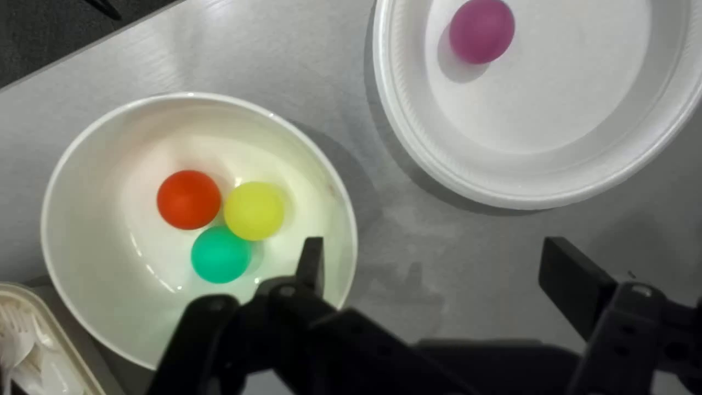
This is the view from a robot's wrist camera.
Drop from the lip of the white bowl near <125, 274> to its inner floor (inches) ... 2.5 in
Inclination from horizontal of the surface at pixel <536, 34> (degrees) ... 2°
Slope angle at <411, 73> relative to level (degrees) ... 37°
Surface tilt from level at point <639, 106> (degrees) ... 40°
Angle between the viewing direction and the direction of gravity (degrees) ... 16°
